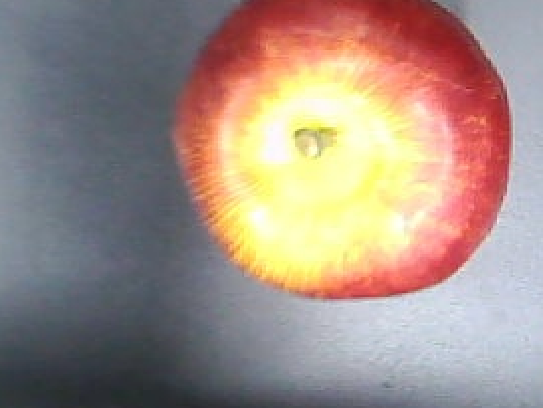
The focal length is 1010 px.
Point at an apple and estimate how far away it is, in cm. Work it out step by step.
Pixel: (342, 126)
Edge pixels: (174, 133), (509, 133)
Size in the image = 509 − 174 = 335 px
True size ≈ 7.1 cm
Depth = focal length × true size / size in the image = 1010 × 7.1 / 335 = 21.4 cm
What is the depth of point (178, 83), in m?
0.282
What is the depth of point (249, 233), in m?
0.210
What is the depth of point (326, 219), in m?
0.204
